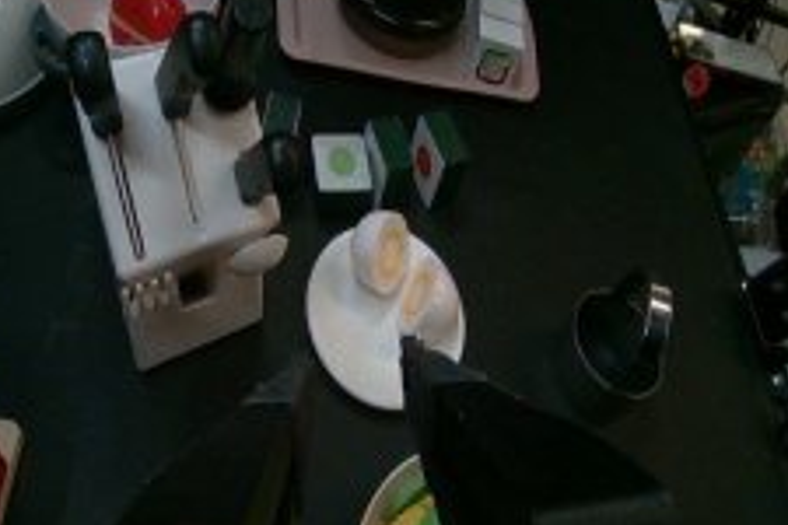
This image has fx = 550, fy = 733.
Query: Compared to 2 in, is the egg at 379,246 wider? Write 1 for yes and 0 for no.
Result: 0
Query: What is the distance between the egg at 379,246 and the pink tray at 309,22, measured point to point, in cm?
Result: 20.7
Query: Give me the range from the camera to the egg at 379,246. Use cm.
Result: 33.1
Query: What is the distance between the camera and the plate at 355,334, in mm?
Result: 336
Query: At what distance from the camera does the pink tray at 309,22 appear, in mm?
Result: 464
